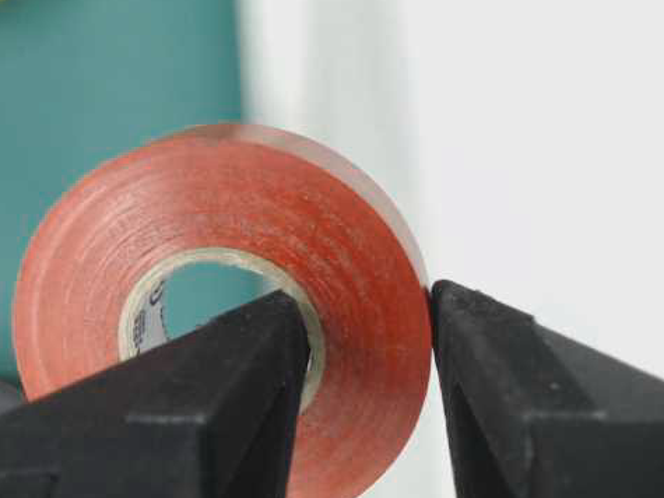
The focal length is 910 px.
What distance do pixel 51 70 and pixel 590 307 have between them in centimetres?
15.2

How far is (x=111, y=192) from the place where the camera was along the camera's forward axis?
0.439 ft

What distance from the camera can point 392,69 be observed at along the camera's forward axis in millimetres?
236

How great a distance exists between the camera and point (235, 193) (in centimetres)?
13.2

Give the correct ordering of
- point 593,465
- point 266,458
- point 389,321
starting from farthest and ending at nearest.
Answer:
1. point 389,321
2. point 266,458
3. point 593,465

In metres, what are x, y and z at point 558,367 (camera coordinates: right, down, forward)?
(0.025, 0.013, 0.101)

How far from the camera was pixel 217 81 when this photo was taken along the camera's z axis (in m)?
0.235

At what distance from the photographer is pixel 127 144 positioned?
0.768 feet

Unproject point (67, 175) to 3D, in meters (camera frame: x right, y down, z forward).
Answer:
(-0.067, -0.019, 0.233)

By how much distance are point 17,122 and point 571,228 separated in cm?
14.5

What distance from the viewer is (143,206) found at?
0.133 meters

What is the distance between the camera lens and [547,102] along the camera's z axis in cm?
23.8

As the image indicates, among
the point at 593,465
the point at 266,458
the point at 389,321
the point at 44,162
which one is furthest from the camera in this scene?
the point at 44,162

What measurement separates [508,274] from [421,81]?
0.055 meters

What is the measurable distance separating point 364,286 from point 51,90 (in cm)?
13.1

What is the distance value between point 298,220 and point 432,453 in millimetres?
118

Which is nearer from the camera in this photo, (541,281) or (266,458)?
(266,458)

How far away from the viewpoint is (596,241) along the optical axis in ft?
0.780

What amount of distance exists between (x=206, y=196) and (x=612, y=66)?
0.148 m

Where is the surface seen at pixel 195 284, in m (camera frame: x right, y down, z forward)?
(-0.035, 0.009, 0.233)

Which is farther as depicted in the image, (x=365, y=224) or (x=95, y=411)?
(x=365, y=224)

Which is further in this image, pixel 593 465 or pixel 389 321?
pixel 389 321

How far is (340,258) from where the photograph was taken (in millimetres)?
135
